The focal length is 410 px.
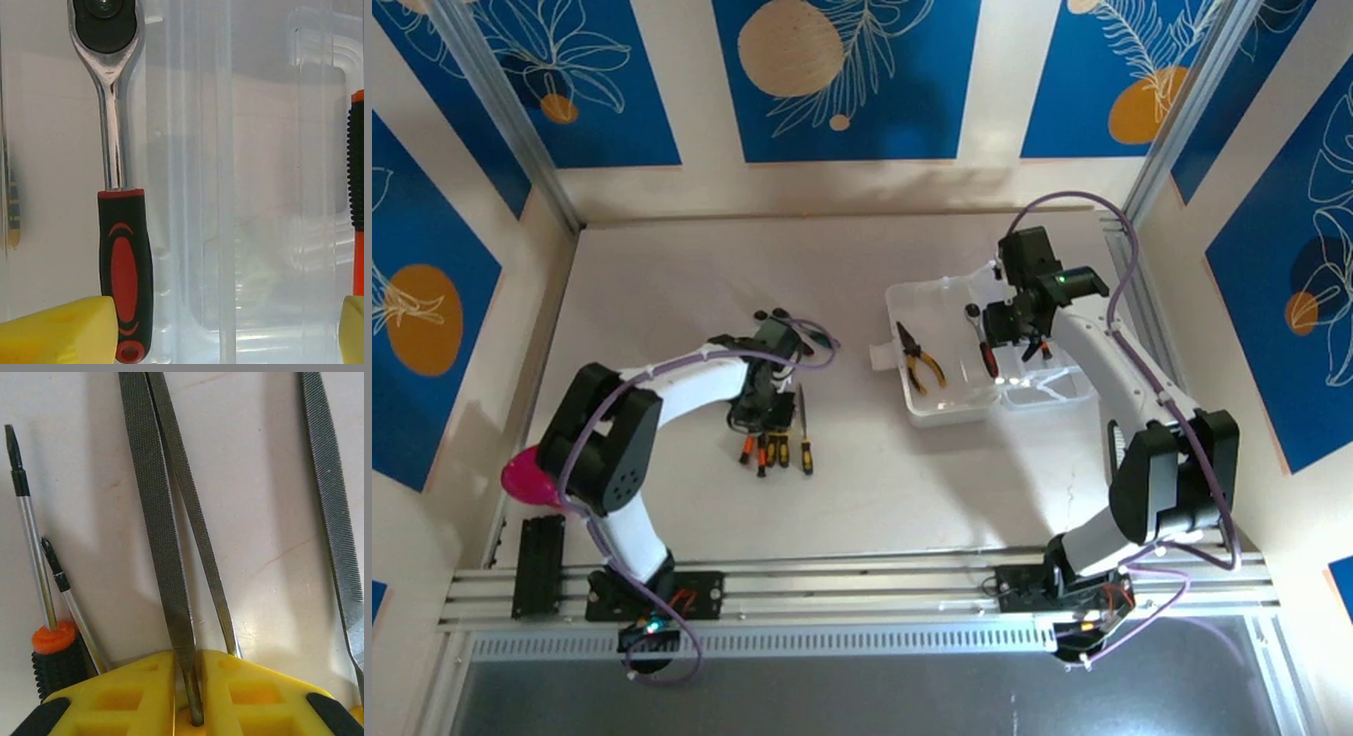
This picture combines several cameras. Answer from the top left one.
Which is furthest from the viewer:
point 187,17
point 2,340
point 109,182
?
point 187,17

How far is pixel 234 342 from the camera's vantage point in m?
0.251

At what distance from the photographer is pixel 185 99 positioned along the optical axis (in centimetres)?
24.0

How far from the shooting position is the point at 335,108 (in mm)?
243

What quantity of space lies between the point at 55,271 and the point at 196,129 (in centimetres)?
11.4

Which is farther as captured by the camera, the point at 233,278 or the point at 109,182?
the point at 233,278

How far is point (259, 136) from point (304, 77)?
4.5 centimetres

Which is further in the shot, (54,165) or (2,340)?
(54,165)

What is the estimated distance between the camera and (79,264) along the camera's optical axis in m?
0.243

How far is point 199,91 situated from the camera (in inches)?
9.46

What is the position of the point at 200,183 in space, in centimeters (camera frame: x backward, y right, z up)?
(-24.3, 1.2, -0.1)

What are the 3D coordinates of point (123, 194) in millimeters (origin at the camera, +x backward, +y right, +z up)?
(-156, -21, -5)

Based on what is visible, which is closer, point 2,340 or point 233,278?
point 2,340

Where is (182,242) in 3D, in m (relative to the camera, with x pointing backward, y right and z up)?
(-0.245, 0.001, -0.036)

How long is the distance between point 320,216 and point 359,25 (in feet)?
0.394

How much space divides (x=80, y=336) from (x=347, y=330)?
0.183ft

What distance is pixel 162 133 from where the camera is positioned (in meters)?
0.241

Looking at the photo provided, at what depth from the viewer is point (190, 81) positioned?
24.0 cm

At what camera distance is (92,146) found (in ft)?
0.785

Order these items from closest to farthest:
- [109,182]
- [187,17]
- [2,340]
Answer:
[2,340] → [109,182] → [187,17]

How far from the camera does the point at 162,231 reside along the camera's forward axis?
244mm

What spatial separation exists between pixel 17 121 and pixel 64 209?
0.182 ft

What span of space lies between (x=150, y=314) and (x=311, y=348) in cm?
14.1
